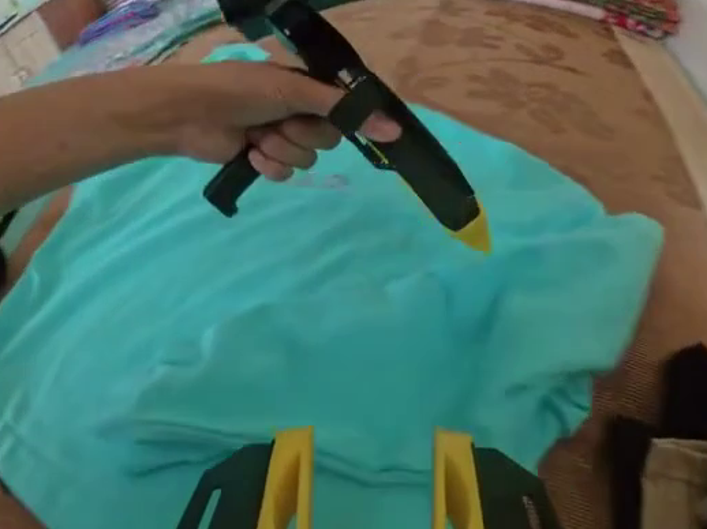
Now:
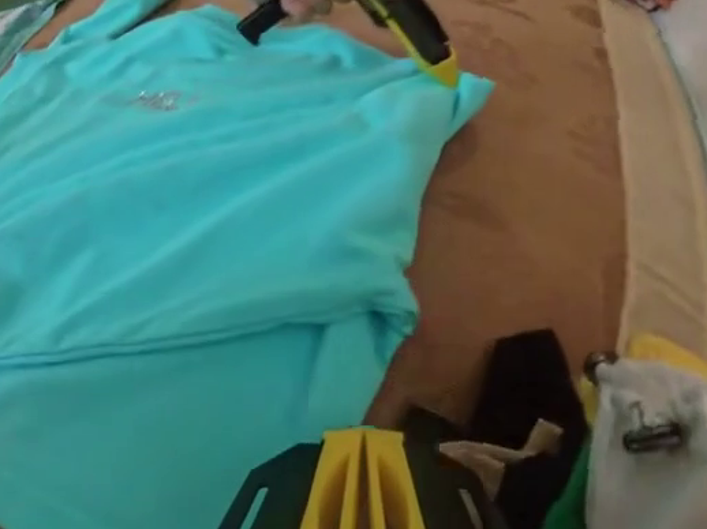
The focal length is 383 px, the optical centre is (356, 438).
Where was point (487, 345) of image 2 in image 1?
[659, 362]
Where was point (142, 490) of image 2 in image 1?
[387, 522]
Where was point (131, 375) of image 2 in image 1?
[358, 411]
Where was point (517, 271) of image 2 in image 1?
[660, 299]
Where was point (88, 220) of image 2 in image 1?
[273, 267]
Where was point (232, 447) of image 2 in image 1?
hidden
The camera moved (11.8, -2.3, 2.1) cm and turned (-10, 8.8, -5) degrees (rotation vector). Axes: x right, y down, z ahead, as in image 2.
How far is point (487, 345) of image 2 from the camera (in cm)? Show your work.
Same point in image 1: (659, 362)
Lens distortion: too large to triangulate
Depth by eye ≈ 25.0 cm
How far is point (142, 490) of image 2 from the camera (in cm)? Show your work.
Same point in image 1: (387, 522)
Lens distortion: too large to triangulate
Depth by eye ≈ 22.5 cm
